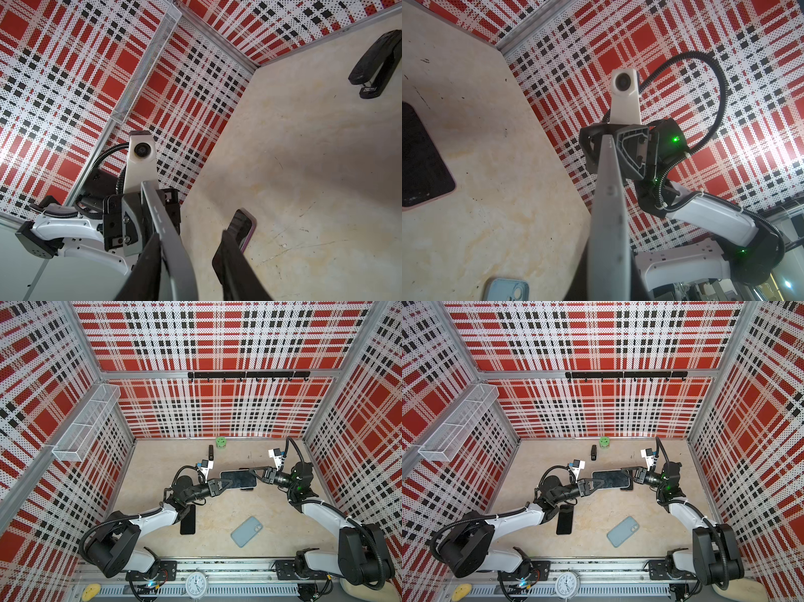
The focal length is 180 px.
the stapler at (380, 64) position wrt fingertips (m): 0.312 right, 0.059 up and 0.247 forward
